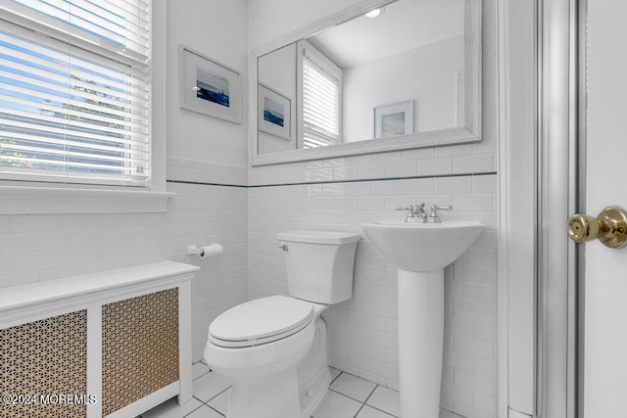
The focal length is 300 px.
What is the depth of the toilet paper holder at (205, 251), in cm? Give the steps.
Opposite edges: (186, 253), (223, 249)
Physical size ~ 21.7 cm
Size in pixels = sqrt((223 - 186)**2 + (253 - 249)**2) = 37 px
Depth = focal length * physical size / size in pixels = 300 * 21.7 / 37 = 175.9 cm
